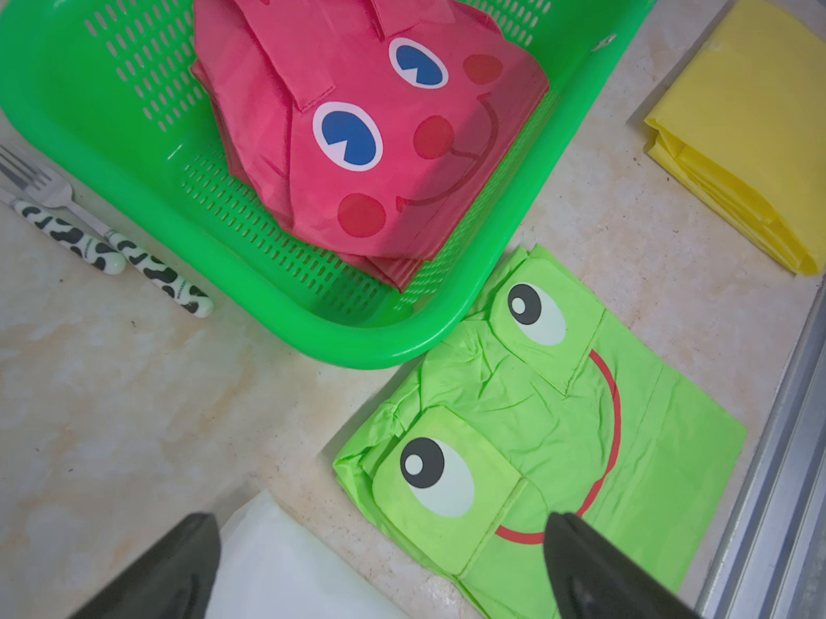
The lateral offset of the fork near (x=33, y=177) from the gripper fingertips is 23.1 cm left.
The fingertips would come level with the fork near (x=33, y=177) after a forward move of 19.4 cm.
You point straight at the bright green basket near (x=99, y=94) after moving 15.2 cm left and 10.8 cm up.
